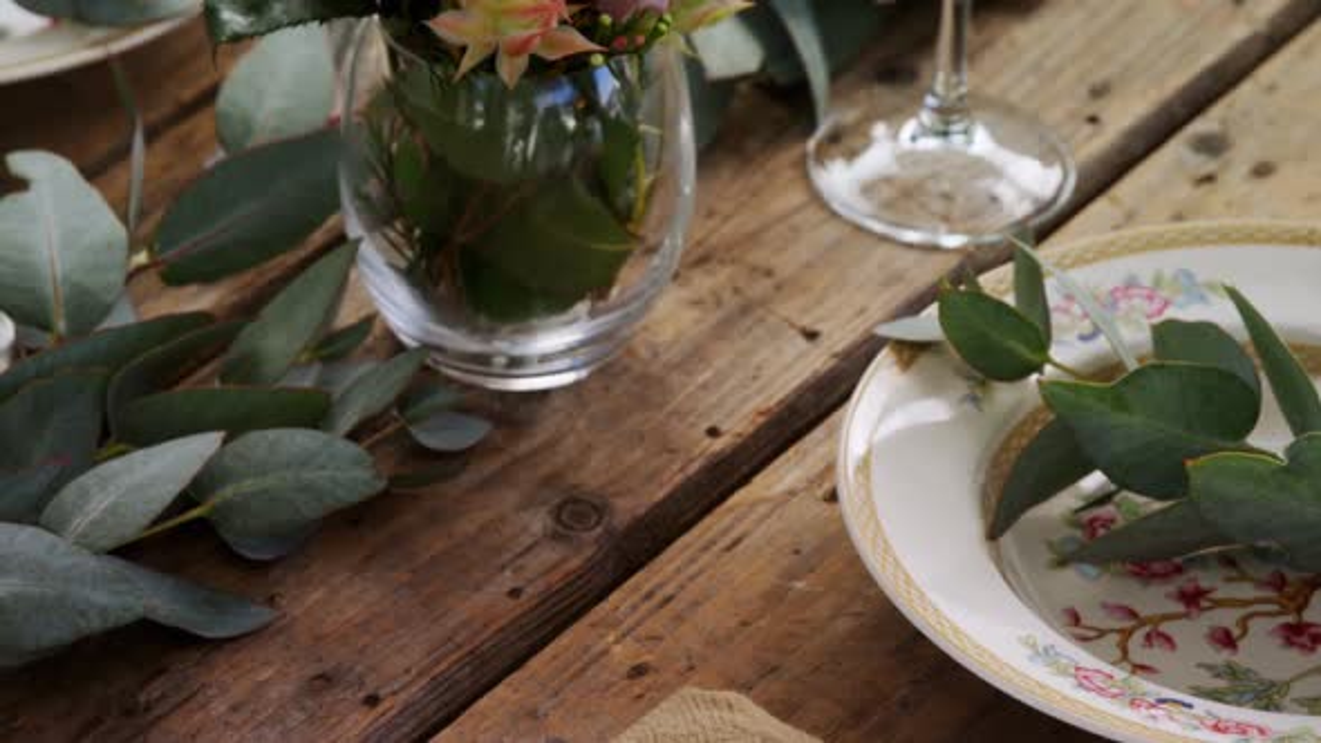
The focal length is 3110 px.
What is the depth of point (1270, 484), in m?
0.70
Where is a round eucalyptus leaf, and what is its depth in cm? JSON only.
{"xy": [1156, 421], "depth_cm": 72.0}
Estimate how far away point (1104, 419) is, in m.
0.72
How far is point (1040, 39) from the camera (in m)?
1.01
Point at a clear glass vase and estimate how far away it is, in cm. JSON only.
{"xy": [516, 204], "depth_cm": 80.0}
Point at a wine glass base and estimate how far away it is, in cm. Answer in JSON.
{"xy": [941, 175], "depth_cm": 94.9}
